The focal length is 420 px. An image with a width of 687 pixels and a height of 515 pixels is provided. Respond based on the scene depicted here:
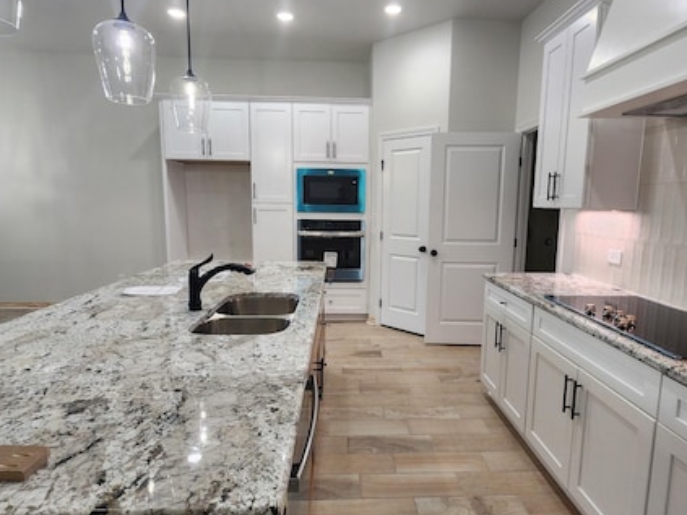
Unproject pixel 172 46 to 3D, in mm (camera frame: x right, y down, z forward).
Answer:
(-1857, -2322, 4758)

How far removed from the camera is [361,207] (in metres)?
4.60

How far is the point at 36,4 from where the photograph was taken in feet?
12.5

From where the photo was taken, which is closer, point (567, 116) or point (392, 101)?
point (567, 116)

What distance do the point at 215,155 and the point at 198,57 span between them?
49.5 inches

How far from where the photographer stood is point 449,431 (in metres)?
2.55

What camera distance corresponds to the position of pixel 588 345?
66.6 inches

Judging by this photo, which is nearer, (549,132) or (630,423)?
(630,423)

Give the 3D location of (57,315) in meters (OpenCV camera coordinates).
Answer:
(-1.11, 0.23, 1.69)

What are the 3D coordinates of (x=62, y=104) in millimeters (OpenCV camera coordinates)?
(-3281, -1791, 5132)

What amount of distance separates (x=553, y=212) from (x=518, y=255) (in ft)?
2.85

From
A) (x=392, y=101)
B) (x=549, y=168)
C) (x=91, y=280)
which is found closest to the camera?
(x=549, y=168)

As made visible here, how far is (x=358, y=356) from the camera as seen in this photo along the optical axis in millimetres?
3768

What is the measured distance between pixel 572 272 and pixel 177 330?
8.52ft

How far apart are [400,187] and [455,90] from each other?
1047mm

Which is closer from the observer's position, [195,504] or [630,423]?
[195,504]

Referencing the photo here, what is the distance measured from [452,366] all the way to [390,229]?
158 centimetres

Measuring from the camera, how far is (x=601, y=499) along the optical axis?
1594mm

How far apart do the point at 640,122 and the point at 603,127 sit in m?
0.20

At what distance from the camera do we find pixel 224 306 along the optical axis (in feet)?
6.84

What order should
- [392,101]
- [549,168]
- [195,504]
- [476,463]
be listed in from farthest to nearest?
[392,101] > [549,168] > [476,463] > [195,504]

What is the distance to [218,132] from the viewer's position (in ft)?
15.1

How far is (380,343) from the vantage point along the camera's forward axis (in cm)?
412
